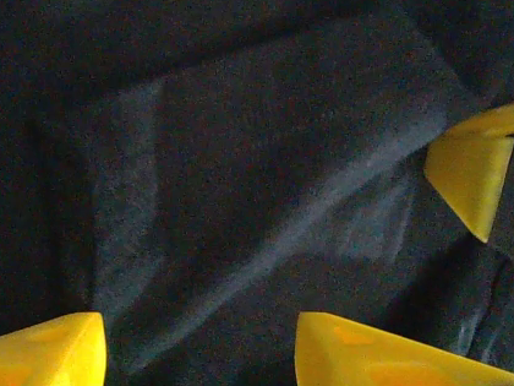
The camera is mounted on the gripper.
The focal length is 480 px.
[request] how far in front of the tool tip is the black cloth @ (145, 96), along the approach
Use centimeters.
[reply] I'd say 2 centimeters.
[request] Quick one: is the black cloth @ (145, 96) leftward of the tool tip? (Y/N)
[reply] Y
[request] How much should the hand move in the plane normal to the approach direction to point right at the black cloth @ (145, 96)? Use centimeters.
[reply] It's 1 centimeter left and 4 centimeters up.
